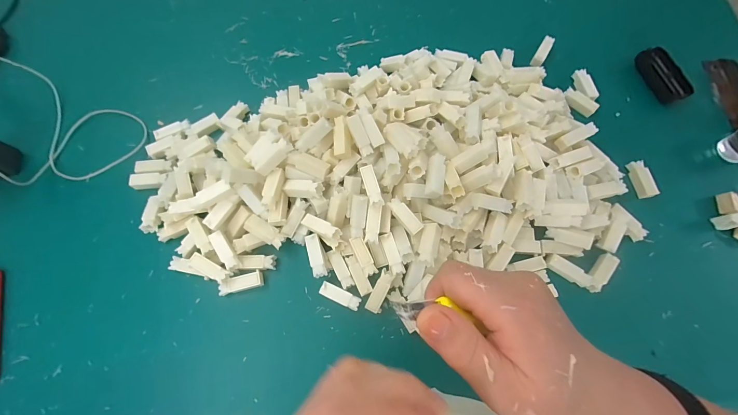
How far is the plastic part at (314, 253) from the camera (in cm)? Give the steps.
Edge pixels: (312, 233), (322, 276)
Actual size ≈ 6.6 cm
Apparent size = √((322 - 312)² + (276 - 233)²) = 44 px
Focal length ≈ 310 px
Depth = focal length × actual size / apparent size = 310 × 6.6 / 44 = 46.5 cm
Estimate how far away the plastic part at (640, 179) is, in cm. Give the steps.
Edge pixels: (633, 161), (650, 197)
Actual size ≈ 6.7 cm
Apparent size = √((650 - 633)² + (197 - 161)²) = 40 px
Depth = focal length × actual size / apparent size = 310 × 6.7 / 40 = 51.9 cm
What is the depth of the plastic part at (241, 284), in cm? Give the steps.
Edge pixels: (218, 288), (263, 277)
Actual size ≈ 7.0 cm
Apparent size = √((263 - 218)² + (288 - 277)²) = 46 px
Depth = focal length × actual size / apparent size = 310 × 7.0 / 46 = 47.2 cm
